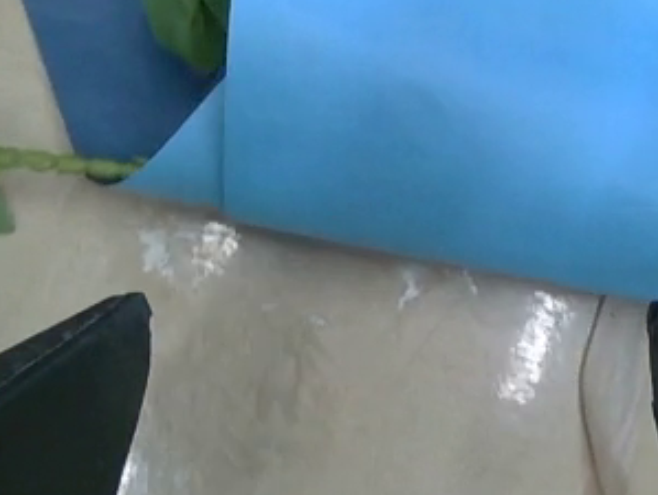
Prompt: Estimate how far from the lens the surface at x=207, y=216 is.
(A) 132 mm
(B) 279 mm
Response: (B) 279 mm

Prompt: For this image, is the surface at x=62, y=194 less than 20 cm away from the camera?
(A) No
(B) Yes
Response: (A) No

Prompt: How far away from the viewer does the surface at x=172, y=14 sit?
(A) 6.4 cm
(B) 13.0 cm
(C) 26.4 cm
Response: (C) 26.4 cm

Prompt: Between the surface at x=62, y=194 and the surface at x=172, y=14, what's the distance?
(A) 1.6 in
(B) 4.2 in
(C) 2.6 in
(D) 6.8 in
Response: (C) 2.6 in

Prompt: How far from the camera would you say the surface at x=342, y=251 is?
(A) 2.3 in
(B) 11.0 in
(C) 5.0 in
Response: (B) 11.0 in

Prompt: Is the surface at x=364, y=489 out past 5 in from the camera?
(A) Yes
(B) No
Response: (A) Yes

